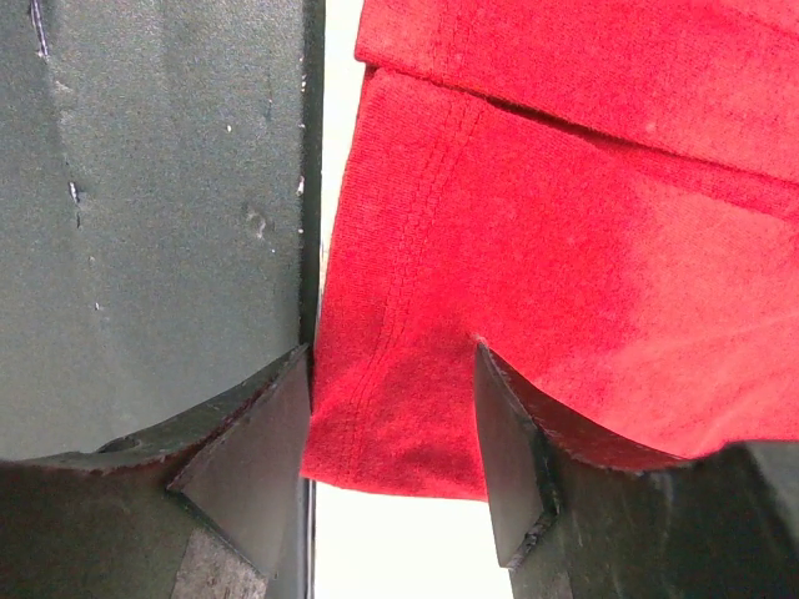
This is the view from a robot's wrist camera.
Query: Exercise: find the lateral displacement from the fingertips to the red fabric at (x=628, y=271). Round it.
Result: right 3 in
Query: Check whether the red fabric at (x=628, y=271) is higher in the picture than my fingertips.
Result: yes
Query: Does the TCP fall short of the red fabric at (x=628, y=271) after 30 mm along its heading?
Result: no
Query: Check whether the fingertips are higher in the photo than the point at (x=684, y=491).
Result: yes
